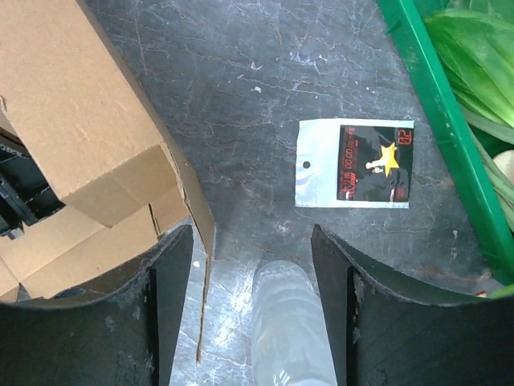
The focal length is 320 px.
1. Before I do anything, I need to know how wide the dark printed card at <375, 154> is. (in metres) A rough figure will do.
about 0.08 m
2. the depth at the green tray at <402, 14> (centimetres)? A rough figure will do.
about 27 cm
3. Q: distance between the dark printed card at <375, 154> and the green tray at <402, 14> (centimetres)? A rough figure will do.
about 13 cm
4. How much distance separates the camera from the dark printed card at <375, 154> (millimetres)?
about 334 mm
